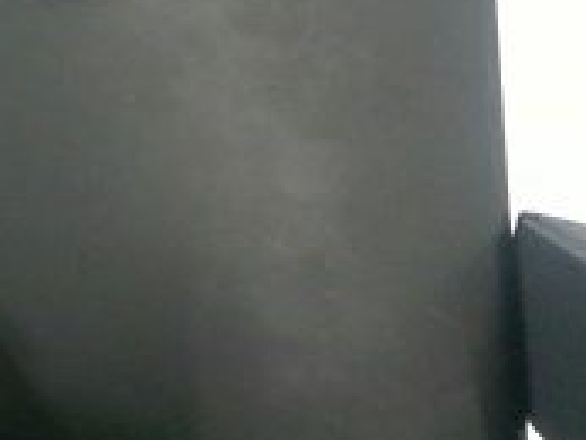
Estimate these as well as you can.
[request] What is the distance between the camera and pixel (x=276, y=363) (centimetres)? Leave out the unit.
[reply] 8.2
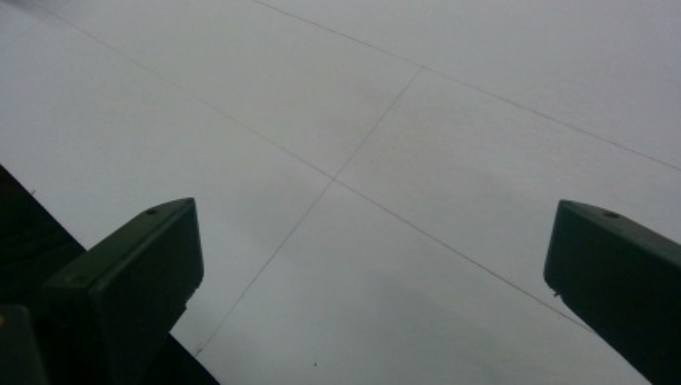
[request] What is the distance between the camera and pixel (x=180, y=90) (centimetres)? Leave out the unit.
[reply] 23.6
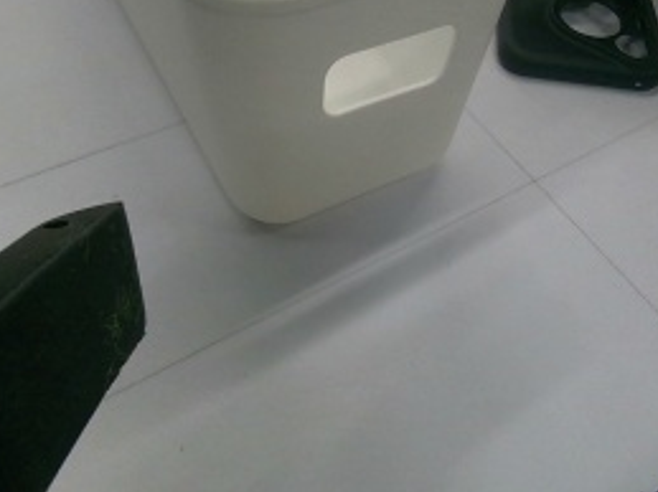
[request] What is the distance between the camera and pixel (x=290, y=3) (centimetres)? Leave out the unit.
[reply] 11.7
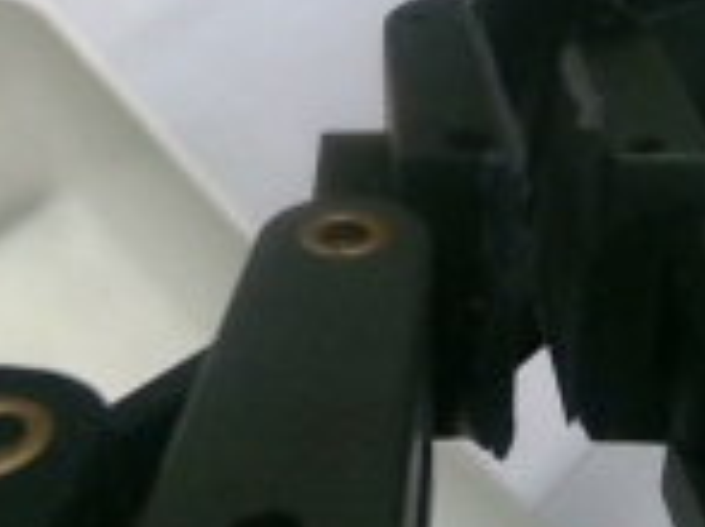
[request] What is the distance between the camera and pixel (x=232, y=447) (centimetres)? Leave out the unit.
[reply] 6.2
